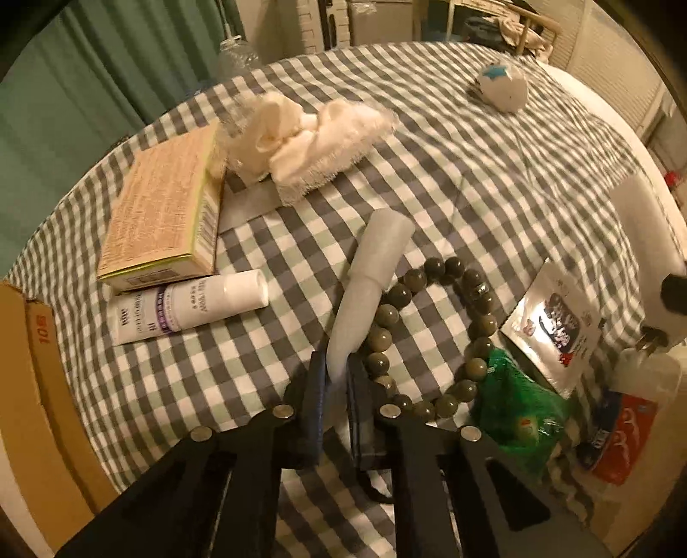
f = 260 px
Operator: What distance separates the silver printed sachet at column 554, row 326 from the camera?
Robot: About 109 millimetres
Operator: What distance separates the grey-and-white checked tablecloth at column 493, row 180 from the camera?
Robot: About 139 millimetres
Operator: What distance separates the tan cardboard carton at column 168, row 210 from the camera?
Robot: About 112 millimetres
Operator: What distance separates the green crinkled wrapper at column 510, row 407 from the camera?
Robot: About 90 millimetres
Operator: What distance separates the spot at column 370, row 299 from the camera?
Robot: About 114 millimetres
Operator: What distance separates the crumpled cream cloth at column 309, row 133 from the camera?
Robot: About 121 millimetres
